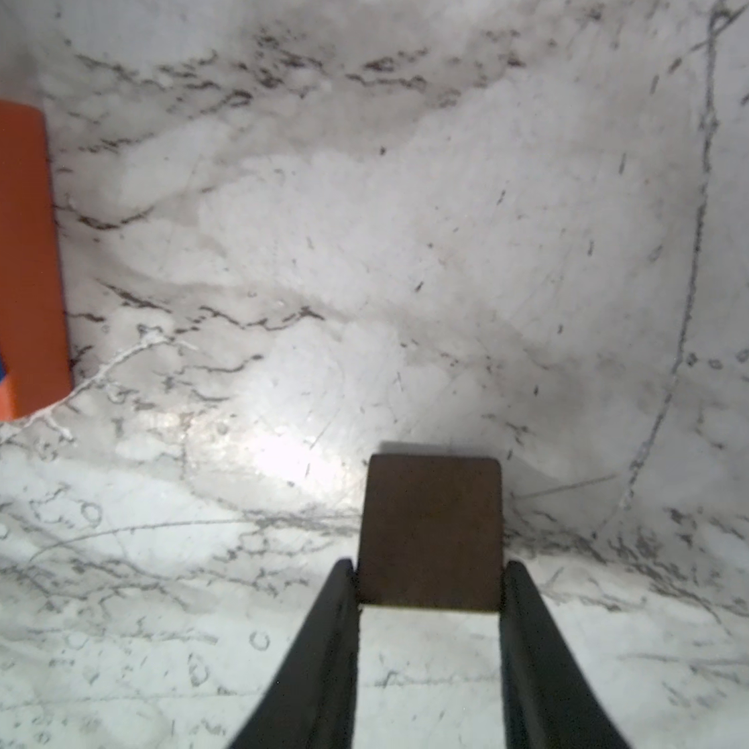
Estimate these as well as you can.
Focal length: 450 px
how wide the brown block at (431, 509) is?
3 cm

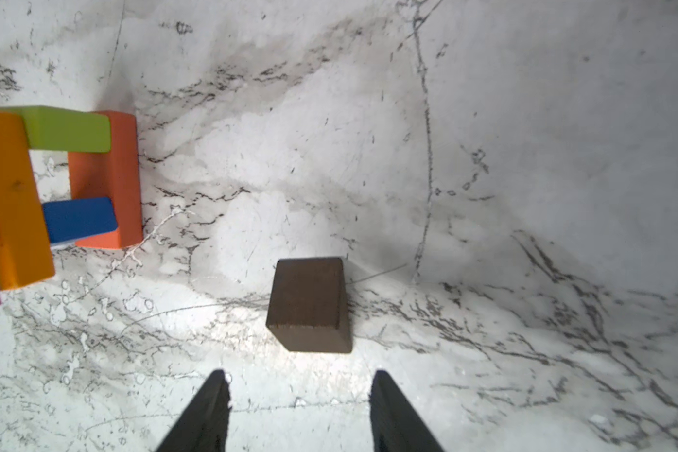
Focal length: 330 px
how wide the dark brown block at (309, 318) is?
3 cm

